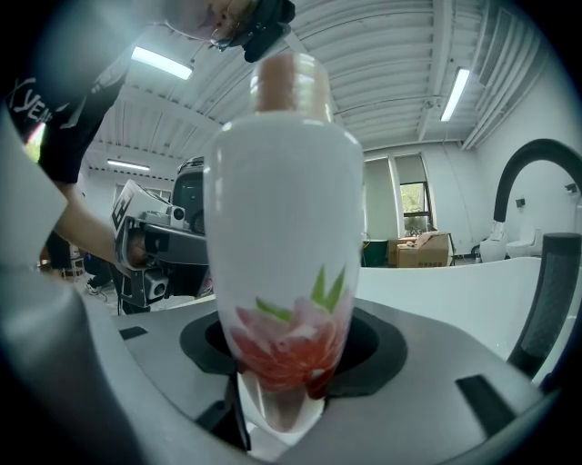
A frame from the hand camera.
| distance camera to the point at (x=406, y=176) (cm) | 257 |
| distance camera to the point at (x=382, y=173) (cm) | 282 |
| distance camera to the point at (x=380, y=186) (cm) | 286 |
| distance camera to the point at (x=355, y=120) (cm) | 206 |
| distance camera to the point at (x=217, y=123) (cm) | 196 |
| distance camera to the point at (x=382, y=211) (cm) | 286 |
